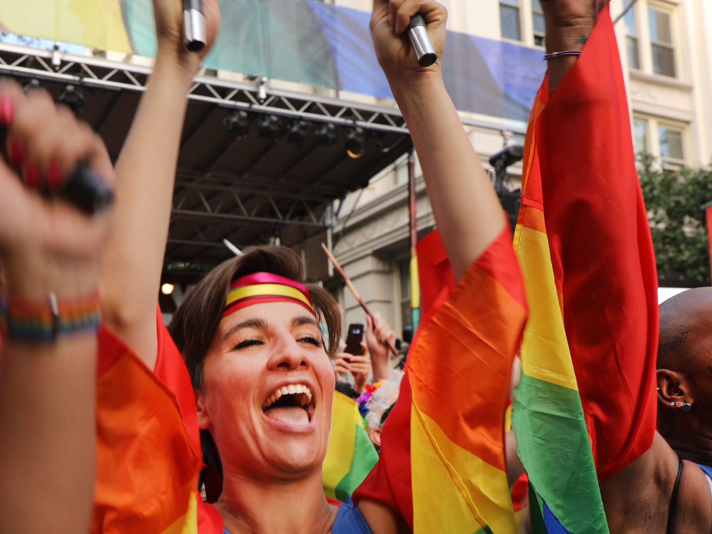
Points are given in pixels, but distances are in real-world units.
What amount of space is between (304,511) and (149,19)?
9028 mm

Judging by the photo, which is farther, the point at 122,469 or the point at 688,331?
the point at 688,331

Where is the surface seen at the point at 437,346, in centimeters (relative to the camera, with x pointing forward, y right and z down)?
(158, 15, 14)

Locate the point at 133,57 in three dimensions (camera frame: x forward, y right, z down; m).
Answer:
(12.40, -3.12, -2.90)

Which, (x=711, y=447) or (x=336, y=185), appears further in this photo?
(x=336, y=185)

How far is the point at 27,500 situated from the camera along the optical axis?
2.70ft

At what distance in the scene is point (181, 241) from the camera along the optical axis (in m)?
15.9

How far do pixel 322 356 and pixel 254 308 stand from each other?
18 cm

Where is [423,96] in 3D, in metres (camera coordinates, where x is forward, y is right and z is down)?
(1.66, 0.12, -0.31)

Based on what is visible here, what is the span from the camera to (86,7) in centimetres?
931

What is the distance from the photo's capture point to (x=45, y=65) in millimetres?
10858

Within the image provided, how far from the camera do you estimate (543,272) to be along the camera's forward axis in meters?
1.64

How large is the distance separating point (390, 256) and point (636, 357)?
1616 centimetres

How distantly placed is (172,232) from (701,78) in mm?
11781

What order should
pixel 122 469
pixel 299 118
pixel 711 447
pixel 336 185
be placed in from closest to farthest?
pixel 122 469 → pixel 711 447 → pixel 299 118 → pixel 336 185

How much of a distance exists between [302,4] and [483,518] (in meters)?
10.0

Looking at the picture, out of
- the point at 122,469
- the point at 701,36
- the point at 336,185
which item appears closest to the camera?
the point at 122,469

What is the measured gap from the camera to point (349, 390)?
576 centimetres

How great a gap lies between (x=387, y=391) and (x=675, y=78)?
16766 mm

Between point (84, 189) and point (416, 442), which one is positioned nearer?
point (84, 189)

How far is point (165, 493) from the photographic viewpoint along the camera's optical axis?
4.38 ft

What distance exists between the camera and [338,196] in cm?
1532

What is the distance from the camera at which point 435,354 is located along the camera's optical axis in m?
1.59
